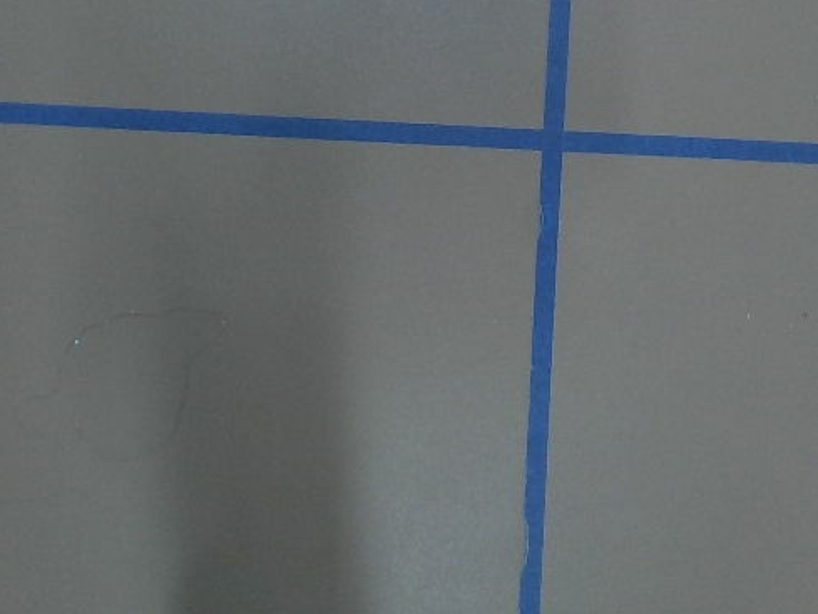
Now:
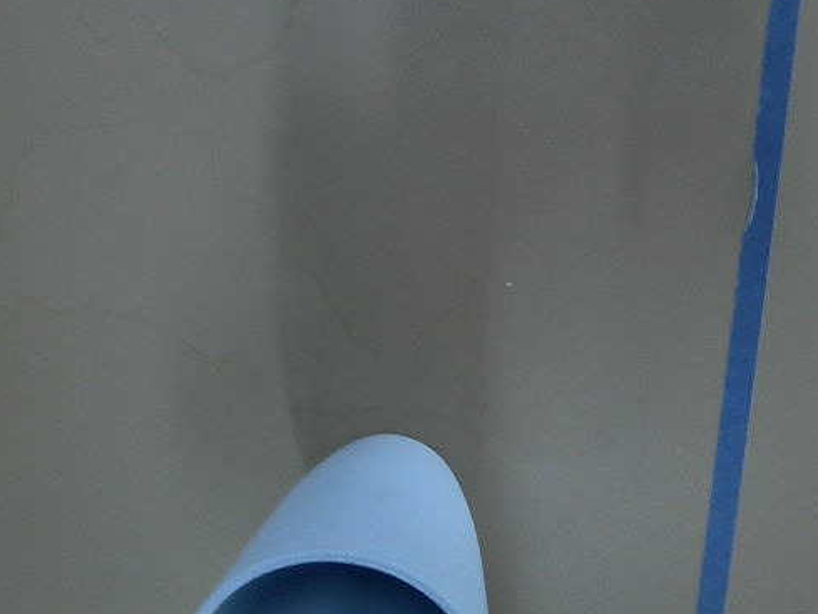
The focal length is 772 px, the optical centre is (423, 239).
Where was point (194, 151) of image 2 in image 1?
[102, 519]
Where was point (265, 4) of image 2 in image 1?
[160, 406]
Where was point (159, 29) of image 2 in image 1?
[76, 425]
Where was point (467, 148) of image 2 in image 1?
[316, 512]
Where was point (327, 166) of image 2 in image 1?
[207, 529]
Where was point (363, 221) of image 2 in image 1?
[236, 571]
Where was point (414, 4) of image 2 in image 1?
[274, 406]
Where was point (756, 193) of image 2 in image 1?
[531, 541]
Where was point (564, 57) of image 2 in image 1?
[387, 444]
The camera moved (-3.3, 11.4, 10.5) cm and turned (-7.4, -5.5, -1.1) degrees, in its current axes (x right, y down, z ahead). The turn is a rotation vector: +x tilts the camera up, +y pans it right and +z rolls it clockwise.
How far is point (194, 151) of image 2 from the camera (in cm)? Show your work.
In image 1: (102, 519)
Lens distortion: small
With the camera's turn undone = (102, 519) rotated by (7.4, 5.5, 1.1) degrees = (192, 398)
Parallax in y = 398 - 151 = 247 px
Pixels from centre = 398 - 239 = 159 px
Depth = (focal length × move down - pixels from centre × move ahead) / parallax = (772 × 11.4 - 159 × 10.5) / 247 = (8800.8 - 1669.5) / 247 = 7131.3 / 247 = 28.9 cm
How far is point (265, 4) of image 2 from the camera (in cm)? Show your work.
In image 1: (160, 406)
Lens distortion: small
With the camera's turn undone = (160, 406) rotated by (7.4, 5.5, 1.1) degrees = (242, 297)
Parallax in y = 297 - 4 = 293 px
Pixels from centre = 297 - 239 = 58 px
Depth = (focal length × move down - pixels from centre × move ahead) / parallax = (772 × 11.4 - 58 × 10.5) / 293 = (8800.8 - 609) / 293 = 8191.8 / 293 = 28.0 cm
